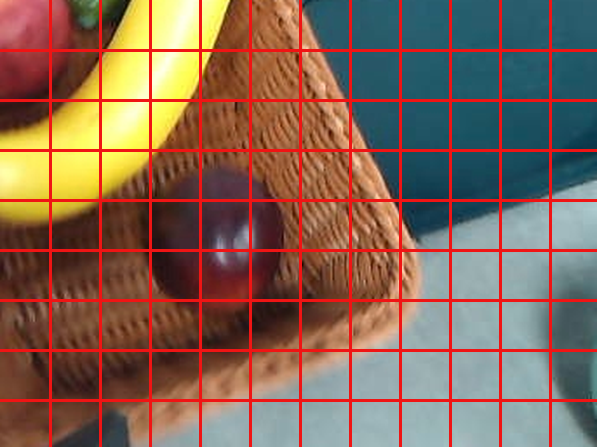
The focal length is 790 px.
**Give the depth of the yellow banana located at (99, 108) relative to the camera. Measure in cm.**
About 34 cm.

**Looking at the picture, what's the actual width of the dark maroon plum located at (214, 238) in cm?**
About 6 cm.

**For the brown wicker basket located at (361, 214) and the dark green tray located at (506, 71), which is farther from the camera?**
The dark green tray.

